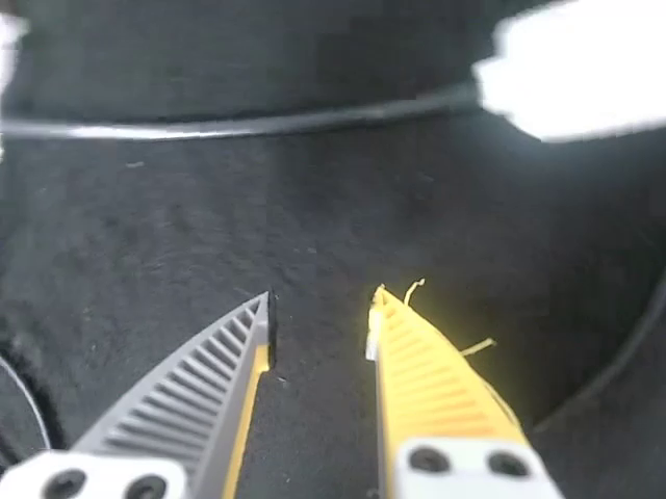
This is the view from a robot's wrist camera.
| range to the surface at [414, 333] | 10.9 centimetres. |
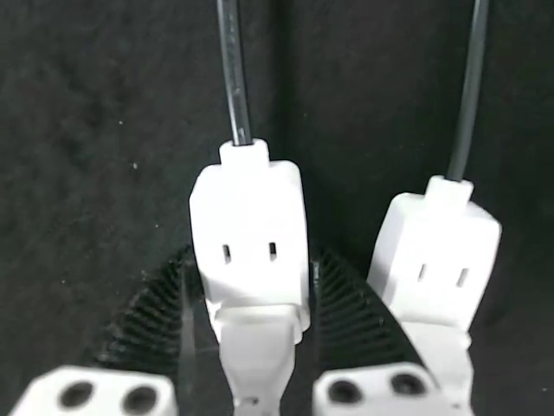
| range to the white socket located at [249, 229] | 10.0 centimetres. |
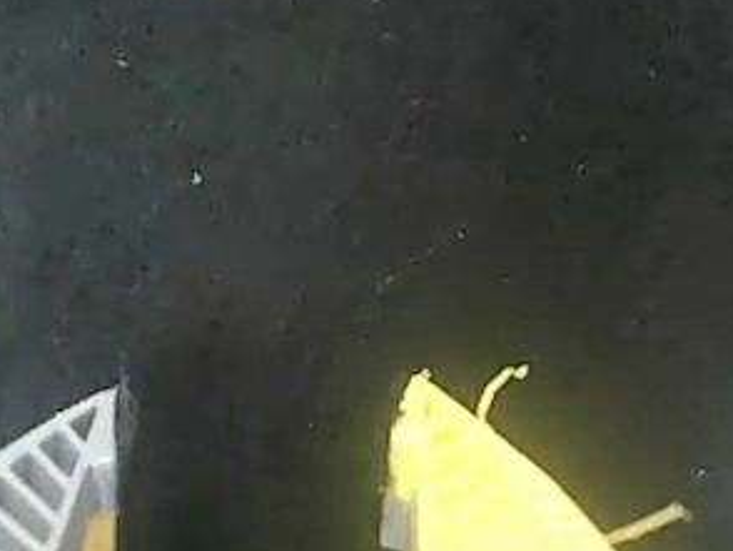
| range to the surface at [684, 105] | 17.4 centimetres. |
